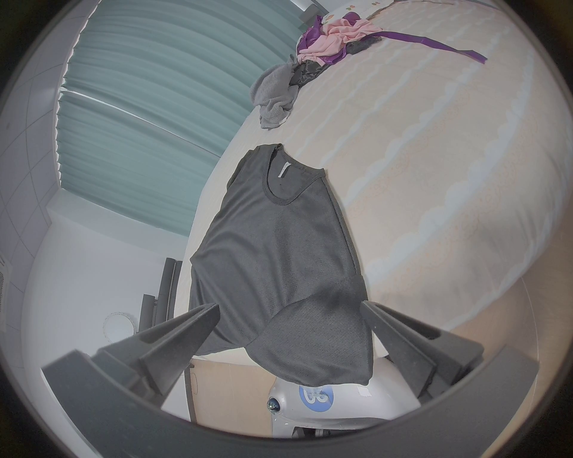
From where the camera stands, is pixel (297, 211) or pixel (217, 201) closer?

Pixel (297, 211).

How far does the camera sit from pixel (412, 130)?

11.3 centimeters.

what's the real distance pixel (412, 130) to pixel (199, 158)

199.8 centimeters.

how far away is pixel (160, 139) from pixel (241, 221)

184.7 centimeters.

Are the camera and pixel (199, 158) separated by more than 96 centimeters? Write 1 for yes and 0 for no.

1

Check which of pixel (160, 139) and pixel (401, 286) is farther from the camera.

Pixel (160, 139).

